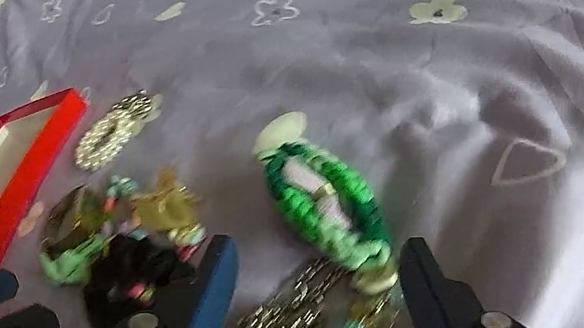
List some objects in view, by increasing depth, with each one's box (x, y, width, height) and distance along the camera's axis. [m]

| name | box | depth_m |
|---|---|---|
| green braided bracelet | [263, 141, 128, 131] | 0.159 |
| silver beaded bracelet | [75, 90, 86, 82] | 0.320 |

